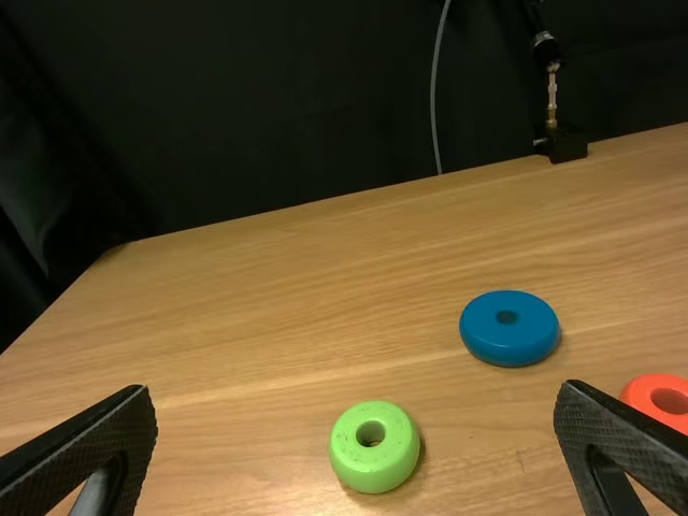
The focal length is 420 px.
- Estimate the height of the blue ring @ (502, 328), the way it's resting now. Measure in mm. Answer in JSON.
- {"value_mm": 20}
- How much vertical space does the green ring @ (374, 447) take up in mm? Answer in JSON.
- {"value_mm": 21}
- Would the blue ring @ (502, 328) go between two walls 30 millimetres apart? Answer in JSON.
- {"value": false}
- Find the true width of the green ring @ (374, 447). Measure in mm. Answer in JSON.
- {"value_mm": 50}
